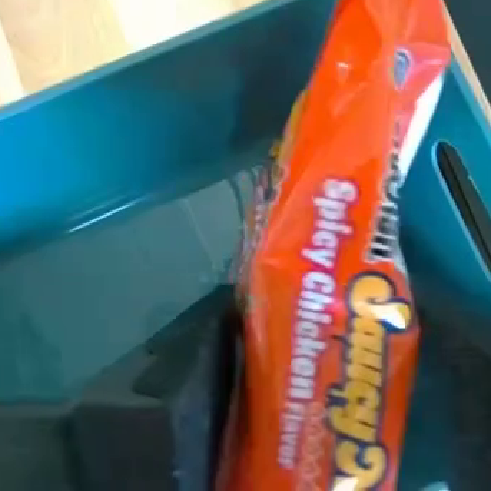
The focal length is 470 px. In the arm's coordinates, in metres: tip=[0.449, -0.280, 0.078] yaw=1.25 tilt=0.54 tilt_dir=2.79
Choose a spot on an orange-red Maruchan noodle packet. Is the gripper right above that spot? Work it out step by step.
Orange-red Maruchan noodle packet: at (345, 221)
Going straight down, the gripper lands at: (313, 312)
Error right in the picture ≈ 0.003 m
Error up in the picture ≈ 0.015 m
Picture right, in the arm's axes = (cos(yaw), sin(yaw)) = (cos(1.25), sin(1.25)) = (0.315, 0.949)
Picture up, in the arm's axes = (-sin(yaw), cos(yaw)) = (-0.949, 0.315)
Move = error right * picture right + error up * picture up = 0.003 * (0.315, 0.949) + 0.015 * (-0.949, 0.315) = (-0.013, 0.008) m
Goal = tip + move = (0.449, -0.280) + (-0.013, 0.008) = (0.436, -0.272) m
Length of the move = sqrt((-0.013)^2 + 0.008^2) = 0.015 m
Lined up (within 0.02 m)? 0.015 < 0.02, so yes
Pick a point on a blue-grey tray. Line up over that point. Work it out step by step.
Blue-grey tray: at (26, 221)
Going straight down, the gripper lands at: (313, 312)
Error right in the picture ≈ -0.095 m
Error up in the picture ≈ 0.032 m
Picture right, in the arm's axes = (cos(yaw), sin(yaw)) = (cos(1.25), sin(1.25)) = (0.315, 0.949)
Picture up, in the arm's axes = (-sin(yaw), cos(yaw)) = (-0.949, 0.315)
Move = error right * picture right + error up * picture up = -0.095 * (0.315, 0.949) + 0.032 * (-0.949, 0.315) = (-0.060, -0.080) m
Goal = tip + move = (0.449, -0.280) + (-0.060, -0.080) = (0.389, -0.360) m
Length of the move = sqrt((-0.060)^2 + (-0.080)^2) = 0.100 m
Lined up already (within 0.02 m)? 0.100 >= 0.02, so no
